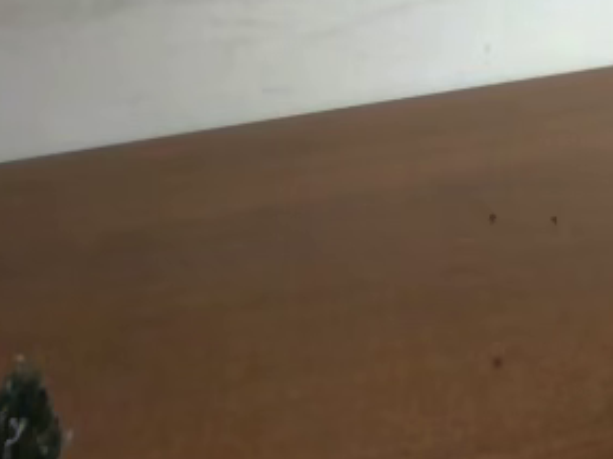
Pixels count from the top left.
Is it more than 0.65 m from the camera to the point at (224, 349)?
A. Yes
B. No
B
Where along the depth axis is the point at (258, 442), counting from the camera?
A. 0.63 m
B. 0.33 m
B
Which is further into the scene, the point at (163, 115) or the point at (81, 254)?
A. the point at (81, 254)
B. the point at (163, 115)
B
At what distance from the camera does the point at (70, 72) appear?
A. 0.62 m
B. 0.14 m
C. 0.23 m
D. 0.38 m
A
